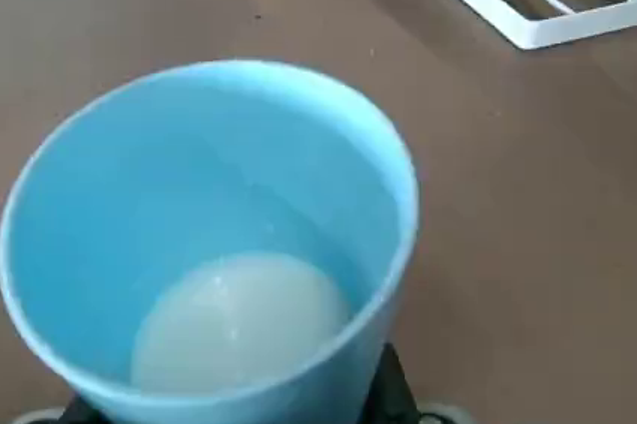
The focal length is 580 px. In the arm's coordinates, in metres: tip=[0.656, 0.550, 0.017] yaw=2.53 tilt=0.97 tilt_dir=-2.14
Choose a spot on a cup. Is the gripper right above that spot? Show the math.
Cup: pixel (209, 234)
Spot straight below the gripper: (254, 363)
Offset right in the image ≈ -0.011 m
Offset up in the image ≈ 0.022 m
Image right, in the arm's axes = (cos(yaw), sin(yaw)) = (cos(2.53), sin(2.53)) = (-0.819, 0.574)
Image up, in the arm's axes = (-sin(yaw), cos(yaw)) = (-0.574, -0.819)
Move = offset right · image right + offset up · image up = -0.011 · (-0.819, 0.574) + 0.022 · (-0.574, -0.819) = (-0.004, -0.024) m
New position = tip + move = (0.656, 0.550) + (-0.004, -0.024) = (0.652, 0.526) m
Distance to move = √((-0.004)² + (-0.024)²) = 0.024 m
Lined up (within 0.02 m)? 0.024 ≥ 0.02, so no
